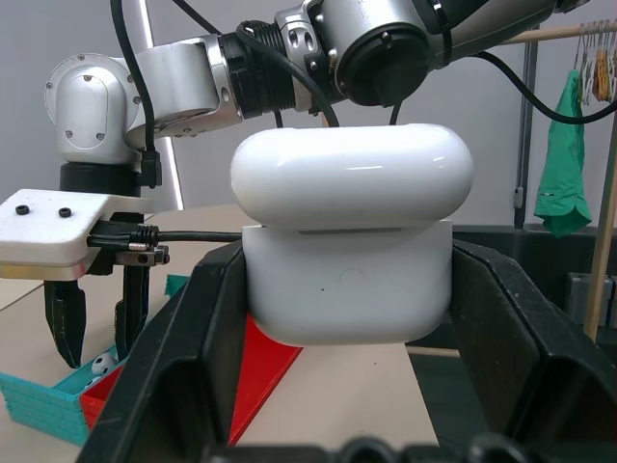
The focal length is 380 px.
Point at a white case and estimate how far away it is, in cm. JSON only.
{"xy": [349, 251], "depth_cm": 8.4}
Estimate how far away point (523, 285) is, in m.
0.069
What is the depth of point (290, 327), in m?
0.087
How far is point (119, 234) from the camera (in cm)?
19.2
